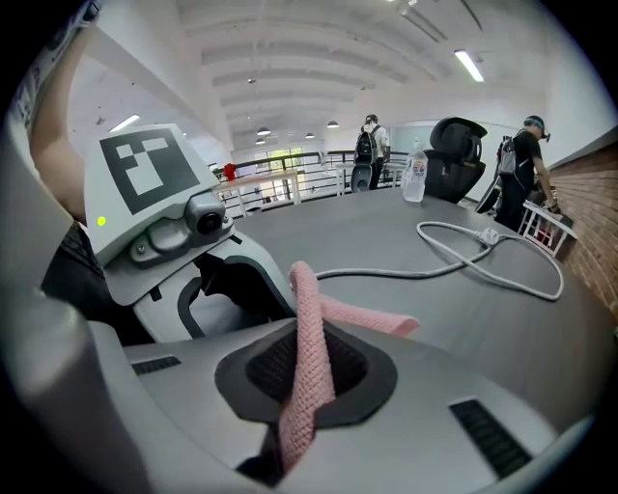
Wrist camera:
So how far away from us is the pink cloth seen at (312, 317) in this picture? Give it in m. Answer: 0.088 m
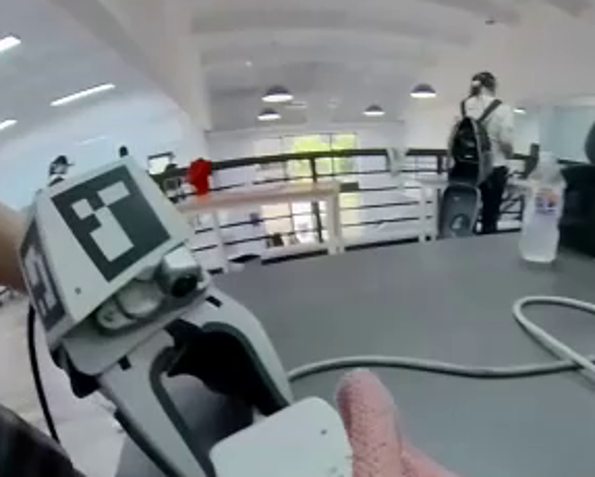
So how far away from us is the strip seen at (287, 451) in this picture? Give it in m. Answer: 0.156 m
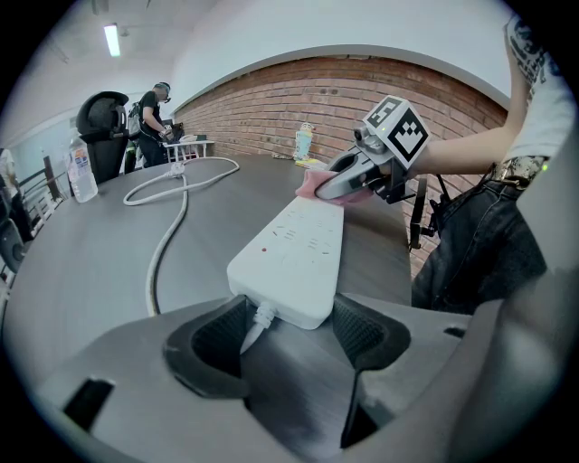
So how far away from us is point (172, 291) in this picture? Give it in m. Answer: 0.095 m
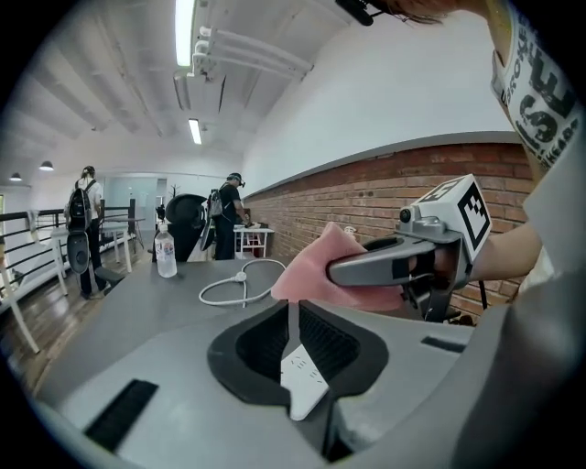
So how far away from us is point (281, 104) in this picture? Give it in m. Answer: 1.797 m
